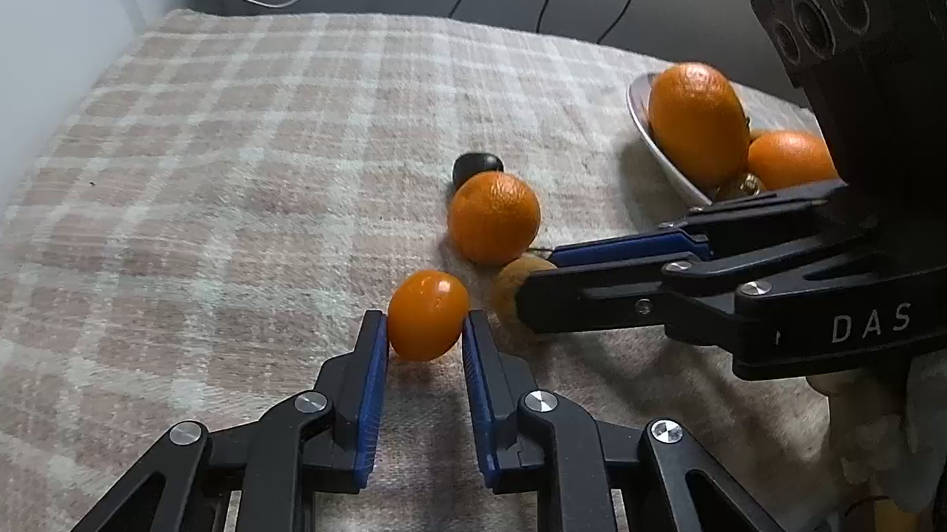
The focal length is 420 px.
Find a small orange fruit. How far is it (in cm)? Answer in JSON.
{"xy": [425, 316], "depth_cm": 11.6}
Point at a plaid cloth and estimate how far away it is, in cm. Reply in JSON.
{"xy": [218, 173], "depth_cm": 17.9}
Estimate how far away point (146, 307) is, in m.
0.127
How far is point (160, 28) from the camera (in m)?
0.279
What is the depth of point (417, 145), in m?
0.212
